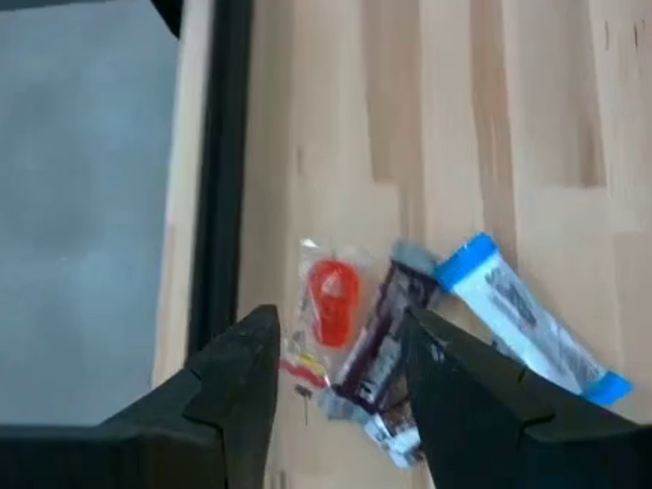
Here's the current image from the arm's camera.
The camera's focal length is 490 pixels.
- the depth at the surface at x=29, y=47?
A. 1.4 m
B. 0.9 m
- A. 1.4 m
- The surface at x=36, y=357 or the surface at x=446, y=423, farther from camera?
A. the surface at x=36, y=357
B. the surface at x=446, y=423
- A. the surface at x=36, y=357
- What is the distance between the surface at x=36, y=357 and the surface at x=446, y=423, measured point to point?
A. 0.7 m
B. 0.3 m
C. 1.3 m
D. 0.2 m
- C. 1.3 m
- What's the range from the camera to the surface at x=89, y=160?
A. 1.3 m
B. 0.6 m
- A. 1.3 m
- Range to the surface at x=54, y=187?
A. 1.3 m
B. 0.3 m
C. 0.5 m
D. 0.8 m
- A. 1.3 m
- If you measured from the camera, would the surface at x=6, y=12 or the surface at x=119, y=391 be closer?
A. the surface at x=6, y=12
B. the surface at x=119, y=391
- B. the surface at x=119, y=391
